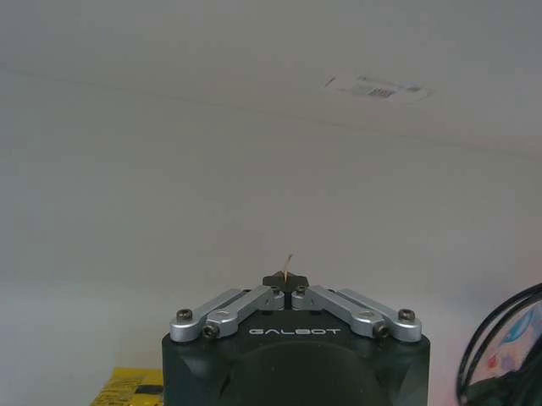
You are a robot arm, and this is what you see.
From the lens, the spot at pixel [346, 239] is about 15.6 inches away.
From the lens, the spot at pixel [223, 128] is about 14.3 inches away.
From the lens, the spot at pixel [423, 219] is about 16.5 inches away.
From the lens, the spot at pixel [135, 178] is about 13.7 inches away.
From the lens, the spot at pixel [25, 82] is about 12.4 inches away.
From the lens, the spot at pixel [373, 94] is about 8.9 inches away.
